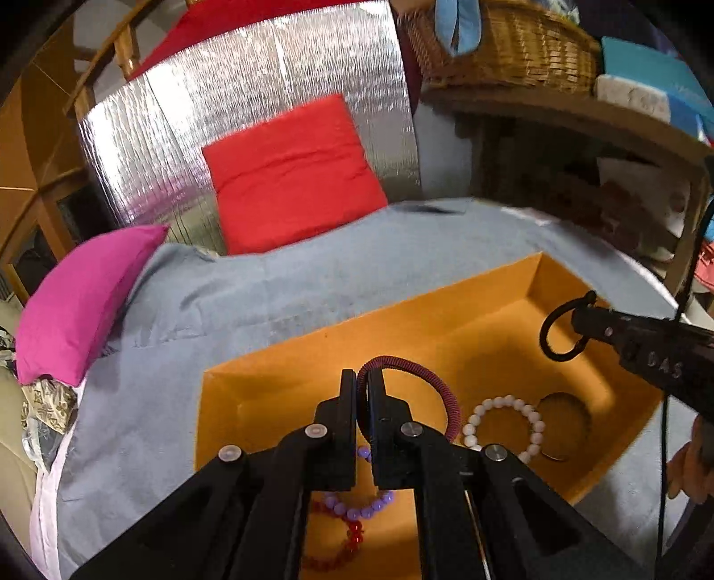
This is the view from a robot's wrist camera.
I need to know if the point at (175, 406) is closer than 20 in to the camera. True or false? true
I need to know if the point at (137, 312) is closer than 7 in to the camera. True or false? false
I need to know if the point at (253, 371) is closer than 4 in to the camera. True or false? false
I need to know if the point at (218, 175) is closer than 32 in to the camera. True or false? true
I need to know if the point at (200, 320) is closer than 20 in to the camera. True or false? true
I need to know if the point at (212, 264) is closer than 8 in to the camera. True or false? false
